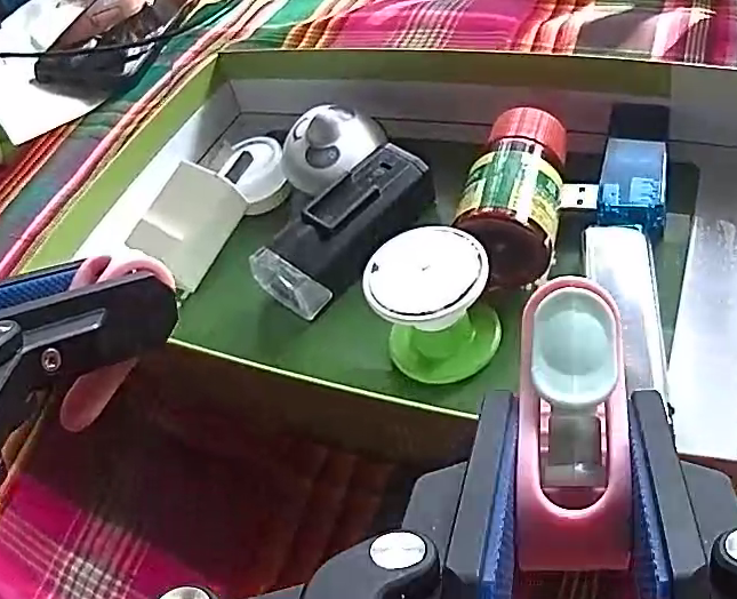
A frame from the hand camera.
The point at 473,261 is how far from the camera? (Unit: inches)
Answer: roughly 7.3 inches
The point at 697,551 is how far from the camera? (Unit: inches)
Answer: roughly 2.9 inches
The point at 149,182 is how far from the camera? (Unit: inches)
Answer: roughly 11.4 inches
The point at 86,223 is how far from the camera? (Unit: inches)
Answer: roughly 10.4 inches
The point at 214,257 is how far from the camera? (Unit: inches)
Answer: roughly 10.1 inches
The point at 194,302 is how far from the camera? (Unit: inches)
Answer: roughly 10.0 inches
